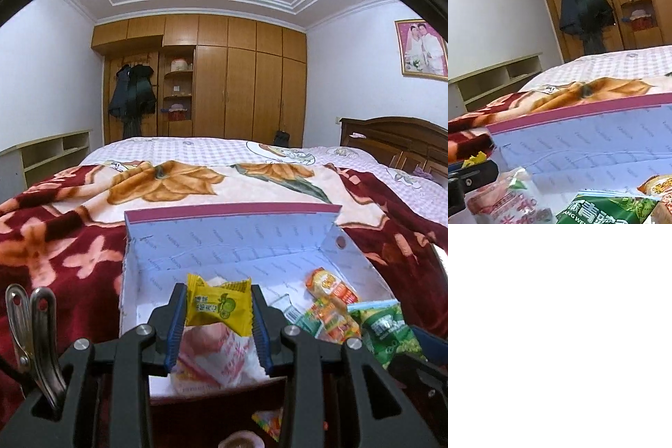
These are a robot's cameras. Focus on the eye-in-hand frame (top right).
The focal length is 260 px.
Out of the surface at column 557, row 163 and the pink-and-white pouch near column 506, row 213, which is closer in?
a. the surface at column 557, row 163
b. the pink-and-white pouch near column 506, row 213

b.

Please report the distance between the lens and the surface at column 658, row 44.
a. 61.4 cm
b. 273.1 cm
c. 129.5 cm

b.

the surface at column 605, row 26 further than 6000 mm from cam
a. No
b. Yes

a.

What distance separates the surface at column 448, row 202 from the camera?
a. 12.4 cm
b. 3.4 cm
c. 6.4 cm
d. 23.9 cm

a.

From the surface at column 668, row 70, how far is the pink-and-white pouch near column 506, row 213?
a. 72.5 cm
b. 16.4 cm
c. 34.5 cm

a.

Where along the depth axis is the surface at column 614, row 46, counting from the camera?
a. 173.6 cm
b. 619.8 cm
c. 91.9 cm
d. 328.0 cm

d.

